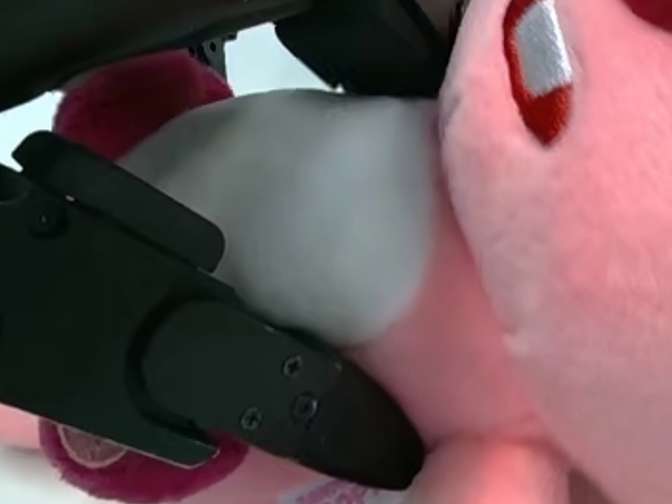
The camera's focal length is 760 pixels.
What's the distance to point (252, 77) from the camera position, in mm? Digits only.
346
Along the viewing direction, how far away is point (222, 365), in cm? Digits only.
9.3
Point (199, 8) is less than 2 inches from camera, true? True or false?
false
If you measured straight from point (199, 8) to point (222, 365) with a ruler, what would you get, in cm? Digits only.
4.2
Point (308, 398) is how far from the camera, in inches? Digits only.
4.0
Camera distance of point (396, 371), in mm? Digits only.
106
